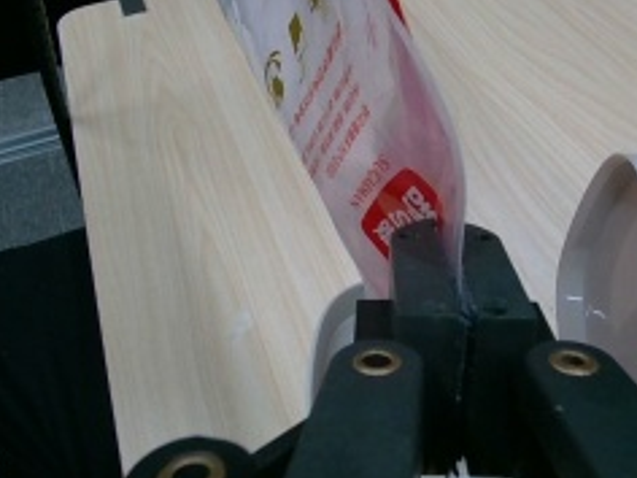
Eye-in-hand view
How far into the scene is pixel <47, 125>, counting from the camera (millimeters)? I'd say 1414 mm.
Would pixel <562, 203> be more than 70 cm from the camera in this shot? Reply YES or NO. NO
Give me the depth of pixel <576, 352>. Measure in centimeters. Its depth is about 7.1 cm.
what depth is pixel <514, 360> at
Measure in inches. Somewhere near 3.0 in.
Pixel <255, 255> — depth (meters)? 0.359 m.
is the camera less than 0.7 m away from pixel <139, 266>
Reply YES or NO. YES
